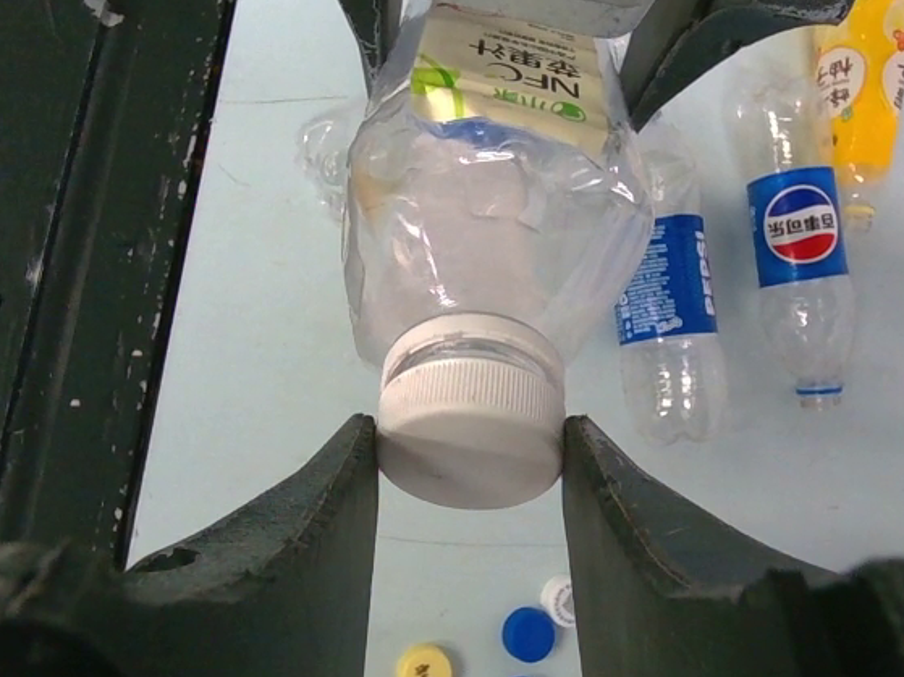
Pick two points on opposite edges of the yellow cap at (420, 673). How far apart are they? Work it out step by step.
Actual size: about 3.4 cm
Opposite edges: (395, 673), (455, 673)
Apparent size = 455 - 395 = 60 px
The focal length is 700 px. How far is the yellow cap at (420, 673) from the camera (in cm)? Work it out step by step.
Depth = focal length * actual size / apparent size = 700 * 3.4 / 60 = 39.7 cm
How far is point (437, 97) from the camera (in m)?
0.17
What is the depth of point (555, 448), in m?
0.14
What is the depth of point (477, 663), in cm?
40.9
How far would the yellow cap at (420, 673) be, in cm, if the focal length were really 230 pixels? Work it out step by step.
Depth = focal length * actual size / apparent size = 230 * 3.4 / 60 = 13.0 cm
